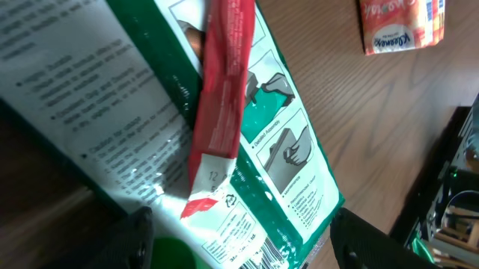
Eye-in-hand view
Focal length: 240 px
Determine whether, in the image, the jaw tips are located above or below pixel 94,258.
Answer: Above
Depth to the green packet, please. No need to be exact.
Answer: 4 inches
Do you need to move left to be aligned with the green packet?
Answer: Yep
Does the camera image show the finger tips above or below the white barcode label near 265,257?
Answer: Above
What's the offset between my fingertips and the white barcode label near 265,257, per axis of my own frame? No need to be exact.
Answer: 1 inch to the right; 3 inches down; 2 inches forward
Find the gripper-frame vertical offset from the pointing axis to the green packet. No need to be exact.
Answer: 2 inches up
